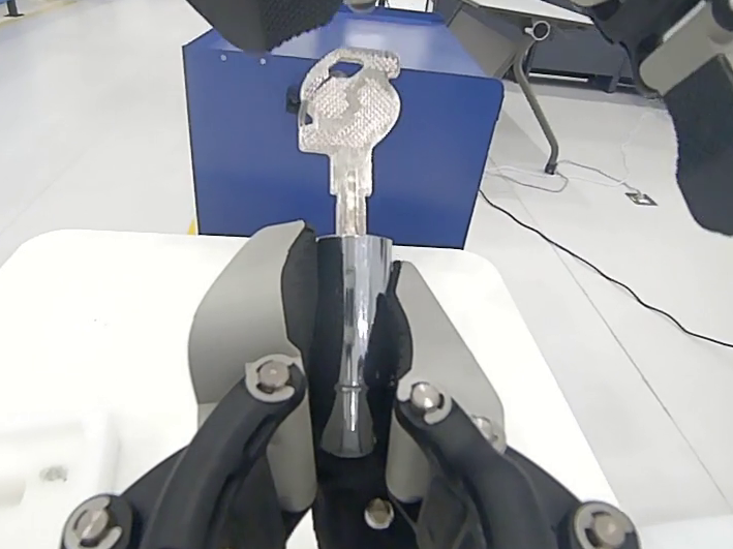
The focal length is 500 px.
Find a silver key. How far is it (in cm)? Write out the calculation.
Pixel: (344, 117)
Edges: (299, 141), (379, 141)
Apparent size = 379 − 299 = 80 px
Physical size ≈ 2.1 cm
Depth = focal length × physical size / apparent size = 500 × 2.1 / 80 = 13.1 cm
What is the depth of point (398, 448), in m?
0.087
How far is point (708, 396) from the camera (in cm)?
134.6
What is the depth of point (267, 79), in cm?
62.1
